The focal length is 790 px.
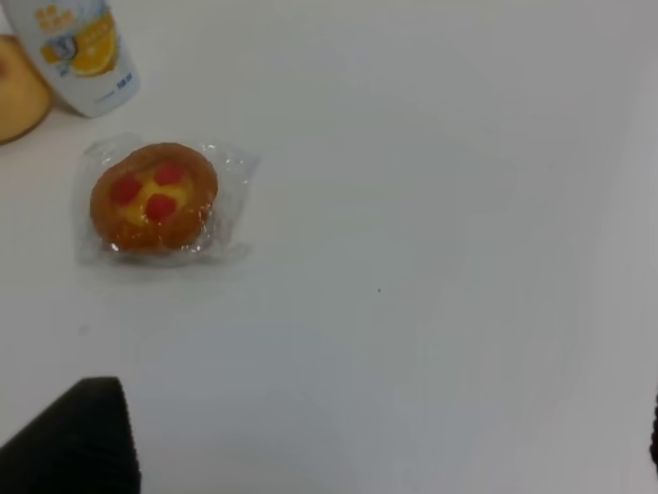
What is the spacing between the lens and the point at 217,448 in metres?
0.40

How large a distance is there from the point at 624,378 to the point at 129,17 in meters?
0.44

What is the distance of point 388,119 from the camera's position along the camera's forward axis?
53.6cm

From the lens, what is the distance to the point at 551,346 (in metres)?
0.42

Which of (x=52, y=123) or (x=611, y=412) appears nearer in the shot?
(x=611, y=412)

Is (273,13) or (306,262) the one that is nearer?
(306,262)

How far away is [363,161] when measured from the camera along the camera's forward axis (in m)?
0.51

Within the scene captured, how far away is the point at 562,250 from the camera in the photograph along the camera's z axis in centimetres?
46.3

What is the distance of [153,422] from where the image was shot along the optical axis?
0.41m

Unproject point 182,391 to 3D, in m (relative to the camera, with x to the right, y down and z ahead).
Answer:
(-0.077, 0.075, 0.417)

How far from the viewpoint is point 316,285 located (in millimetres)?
455

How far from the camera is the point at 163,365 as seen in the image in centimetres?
42.7

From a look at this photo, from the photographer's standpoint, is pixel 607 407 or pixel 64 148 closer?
pixel 607 407

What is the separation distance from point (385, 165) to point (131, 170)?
158 mm

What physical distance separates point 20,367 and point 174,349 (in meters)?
0.08

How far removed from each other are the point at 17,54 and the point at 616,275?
0.40 m

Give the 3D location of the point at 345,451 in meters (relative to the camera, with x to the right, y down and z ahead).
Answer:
(0.008, 0.101, 0.393)

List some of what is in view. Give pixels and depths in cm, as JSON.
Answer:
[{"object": "wrapped pastry", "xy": [156, 200], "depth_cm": 45.8}, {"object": "white-and-blue shampoo bottle", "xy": [59, 15], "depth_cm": 48.7}]
